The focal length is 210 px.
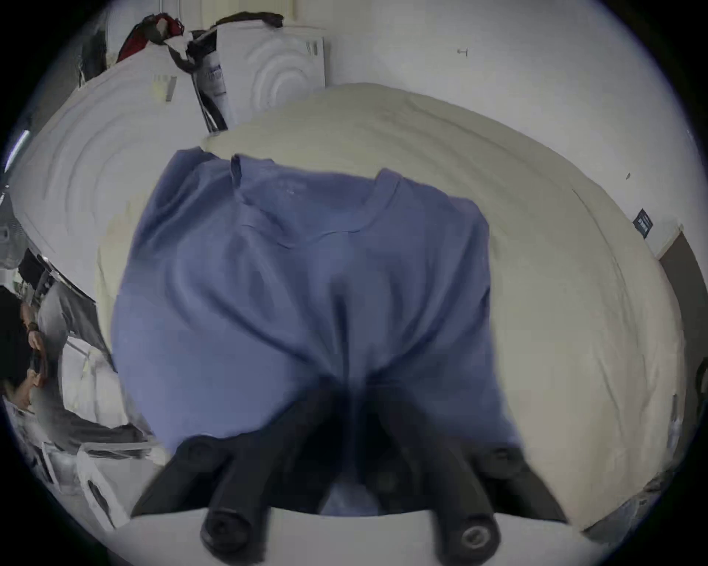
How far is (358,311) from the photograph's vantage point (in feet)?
0.41

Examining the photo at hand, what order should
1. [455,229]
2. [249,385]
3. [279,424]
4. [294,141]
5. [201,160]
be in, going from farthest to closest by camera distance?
1. [294,141]
2. [201,160]
3. [455,229]
4. [249,385]
5. [279,424]

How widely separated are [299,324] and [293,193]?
111 millimetres

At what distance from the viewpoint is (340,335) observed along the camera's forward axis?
12.0cm

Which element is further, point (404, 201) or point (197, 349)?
point (404, 201)

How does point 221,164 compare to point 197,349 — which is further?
point 221,164

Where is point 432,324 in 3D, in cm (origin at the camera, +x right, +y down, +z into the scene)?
(4.8, 2.5, 12.2)

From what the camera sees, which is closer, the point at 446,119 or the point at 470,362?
the point at 470,362

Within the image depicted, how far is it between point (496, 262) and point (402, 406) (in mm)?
151

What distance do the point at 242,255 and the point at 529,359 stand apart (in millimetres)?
236

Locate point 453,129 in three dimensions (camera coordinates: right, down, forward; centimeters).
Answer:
(20.3, -31.5, 32.0)

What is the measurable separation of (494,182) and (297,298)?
285 mm

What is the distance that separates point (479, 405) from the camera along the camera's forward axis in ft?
0.33

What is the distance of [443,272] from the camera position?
0.438ft

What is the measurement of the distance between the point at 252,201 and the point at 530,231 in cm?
29.7

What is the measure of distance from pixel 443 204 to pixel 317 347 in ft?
0.48

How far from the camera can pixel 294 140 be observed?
0.898 ft

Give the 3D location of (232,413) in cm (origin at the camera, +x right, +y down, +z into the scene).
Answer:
(-7.7, 8.2, 10.1)

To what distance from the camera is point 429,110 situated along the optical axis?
397mm

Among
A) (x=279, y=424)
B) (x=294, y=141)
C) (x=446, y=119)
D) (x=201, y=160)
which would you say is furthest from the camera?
(x=446, y=119)

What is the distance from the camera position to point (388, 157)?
23.8cm

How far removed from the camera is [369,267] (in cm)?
13.9

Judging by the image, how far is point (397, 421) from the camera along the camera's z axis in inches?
2.60
